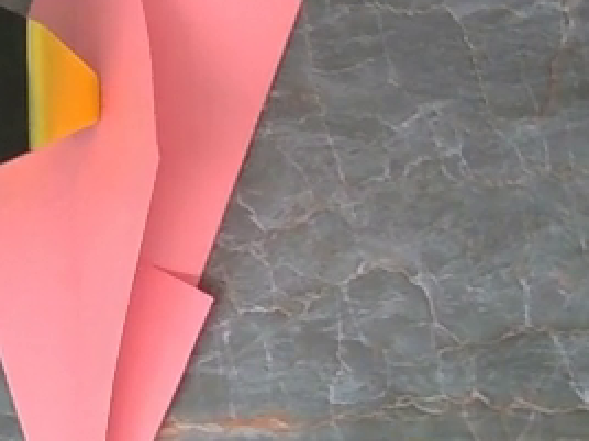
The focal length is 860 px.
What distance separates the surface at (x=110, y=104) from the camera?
Maybe 26.7cm.

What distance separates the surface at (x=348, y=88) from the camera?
Maybe 25.9cm.

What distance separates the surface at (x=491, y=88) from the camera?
Maybe 25.0cm.

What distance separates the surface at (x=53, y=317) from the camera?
Maybe 27.0cm.

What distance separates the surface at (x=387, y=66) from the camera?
Maybe 25.8cm.

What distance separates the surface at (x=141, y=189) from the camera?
Maybe 26.0cm.

